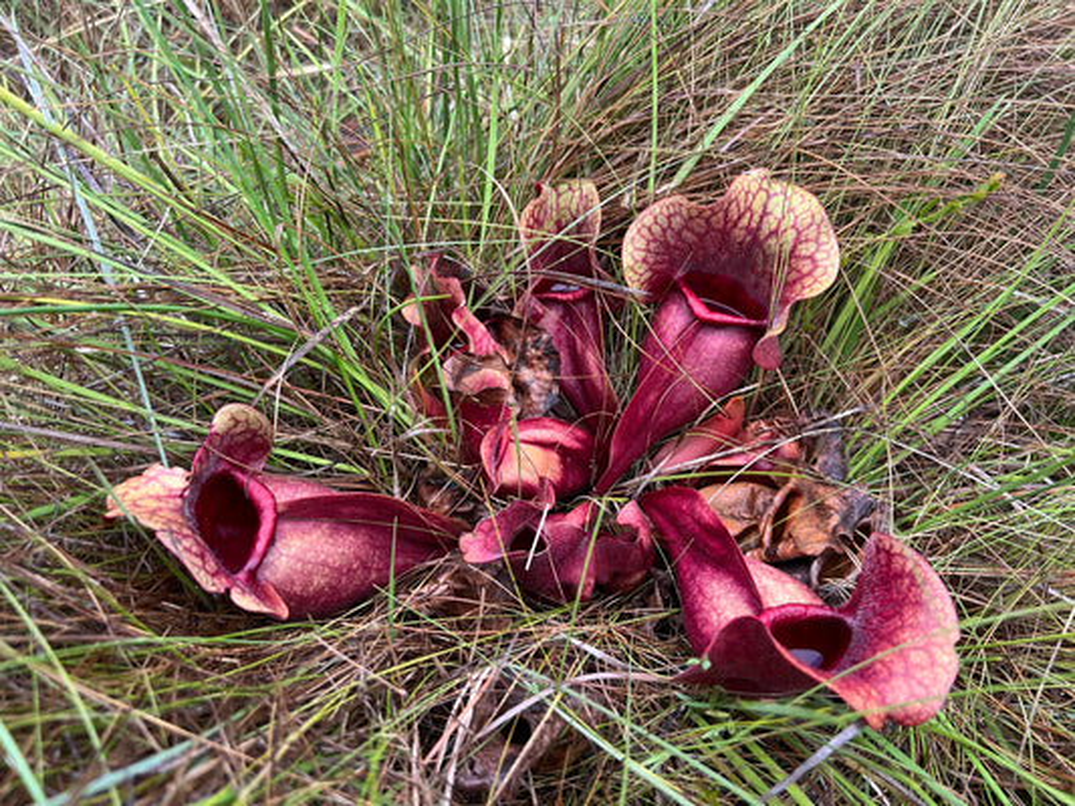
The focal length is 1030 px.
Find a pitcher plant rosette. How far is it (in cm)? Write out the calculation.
Pixel: (587, 456)
Endpoints: (128, 480), (938, 577)
Size in the image = sqrt((938 - 128)^2 + (577 - 480)^2) = 816 px
True size: about 23.7 cm
Depth = focal length * true size / size in the image = 1030 * 23.7 / 816 = 29.9 cm
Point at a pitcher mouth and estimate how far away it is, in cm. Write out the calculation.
Pixel: (234, 518)
Endpoints: (222, 468), (249, 571)
Size in the image = sqrt((249 - 222)^2 + (571 - 468)^2) = 106 px
True size: about 2.9 cm
Depth = focal length * true size / size in the image = 1030 * 2.9 / 106 = 28.2 cm
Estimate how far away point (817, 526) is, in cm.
30.3
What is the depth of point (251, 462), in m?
0.28
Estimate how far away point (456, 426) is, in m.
0.31
